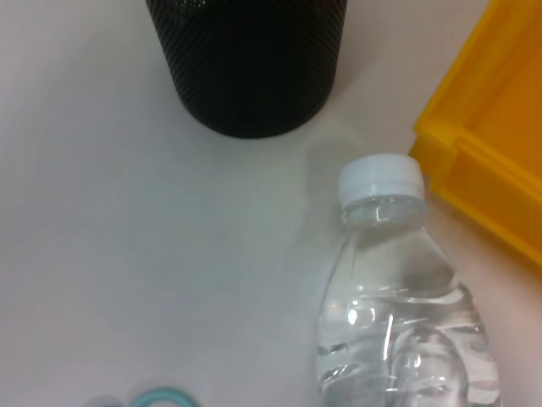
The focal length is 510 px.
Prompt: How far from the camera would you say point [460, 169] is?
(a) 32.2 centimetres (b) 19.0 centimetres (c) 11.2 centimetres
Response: b

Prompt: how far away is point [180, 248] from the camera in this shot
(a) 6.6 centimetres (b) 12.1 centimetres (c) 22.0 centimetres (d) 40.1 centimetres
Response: c

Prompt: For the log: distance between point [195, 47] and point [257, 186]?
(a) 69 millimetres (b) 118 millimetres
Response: a

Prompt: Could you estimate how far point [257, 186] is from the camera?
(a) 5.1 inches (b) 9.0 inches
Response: b

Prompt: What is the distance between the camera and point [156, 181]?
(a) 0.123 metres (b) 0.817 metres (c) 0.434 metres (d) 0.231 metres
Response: d

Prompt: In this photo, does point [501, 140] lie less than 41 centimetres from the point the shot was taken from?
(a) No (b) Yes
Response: b

